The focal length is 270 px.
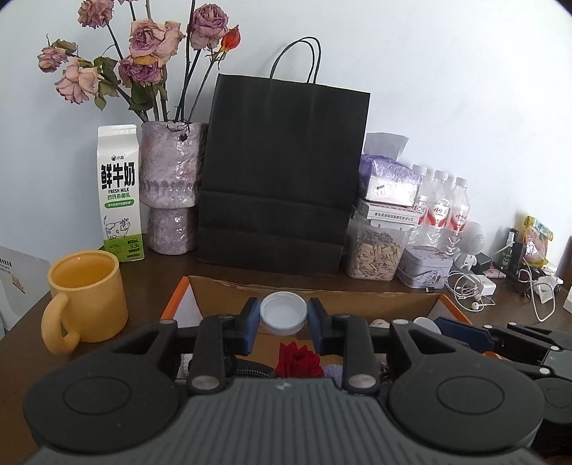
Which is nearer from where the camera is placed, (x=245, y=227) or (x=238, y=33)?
(x=238, y=33)

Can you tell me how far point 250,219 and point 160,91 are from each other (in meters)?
0.26

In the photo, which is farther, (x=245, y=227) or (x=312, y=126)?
(x=245, y=227)

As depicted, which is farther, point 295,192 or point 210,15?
point 295,192

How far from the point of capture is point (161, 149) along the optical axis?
0.38m

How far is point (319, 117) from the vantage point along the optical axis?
1.272 ft

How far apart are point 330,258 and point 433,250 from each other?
0.23 m

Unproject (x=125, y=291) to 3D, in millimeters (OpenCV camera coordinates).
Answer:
(-234, 78, 339)

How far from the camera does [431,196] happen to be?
20.07 inches

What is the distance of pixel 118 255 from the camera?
39.5 centimetres

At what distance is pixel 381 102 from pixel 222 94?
31.6 cm

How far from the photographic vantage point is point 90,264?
273 millimetres

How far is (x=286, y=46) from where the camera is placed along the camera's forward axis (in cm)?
40.5

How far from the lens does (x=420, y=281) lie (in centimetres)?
45.7

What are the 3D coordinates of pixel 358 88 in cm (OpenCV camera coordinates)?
(14.9, -30.1, 46.0)

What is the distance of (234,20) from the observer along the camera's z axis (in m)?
0.40

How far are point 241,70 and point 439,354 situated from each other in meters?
0.54
